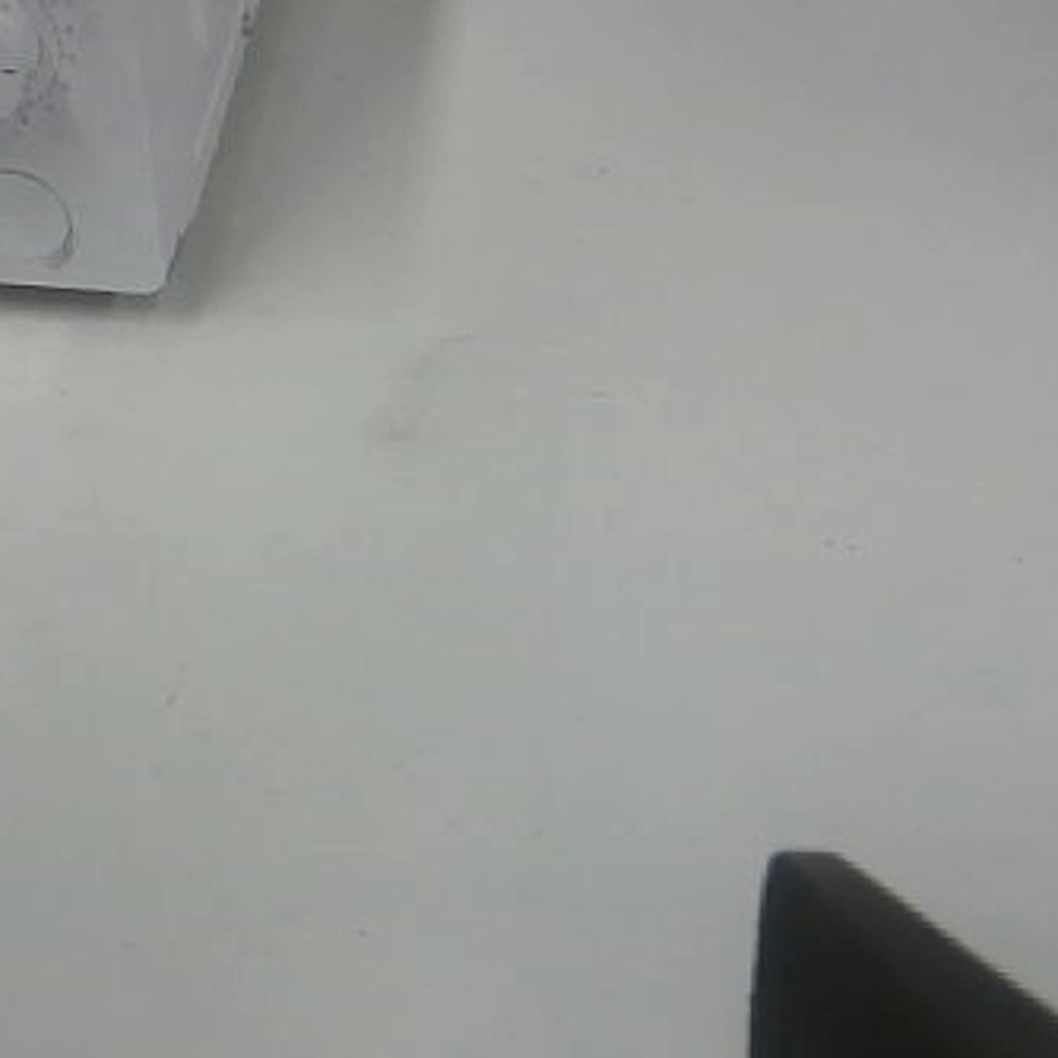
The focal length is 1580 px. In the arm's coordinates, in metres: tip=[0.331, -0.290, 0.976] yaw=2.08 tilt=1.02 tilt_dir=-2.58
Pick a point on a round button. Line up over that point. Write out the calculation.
Round button: at (20, 220)
Where the gripper would land: below the image
Gap right in the image: about -0.105 m
Gap up in the image: about 0.347 m
Image right, in the arm's axes = (cos(yaw), sin(yaw)) = (cos(2.08), sin(2.08)) = (-0.487, 0.873)
Image up, in the arm's axes = (-sin(yaw), cos(yaw)) = (-0.873, -0.487)
Move = gap right * image right + gap up * image up = -0.105 * (-0.487, 0.873) + 0.347 * (-0.873, -0.487) = (-0.252, -0.261) m
Goal = tip + move = (0.331, -0.290) + (-0.252, -0.261) = (0.079, -0.551) m
Length of the move = sqrt((-0.252)^2 + (-0.261)^2) = 0.363 m
Lined up to begin with (within 0.02 m)? 0.363 >= 0.02, so no
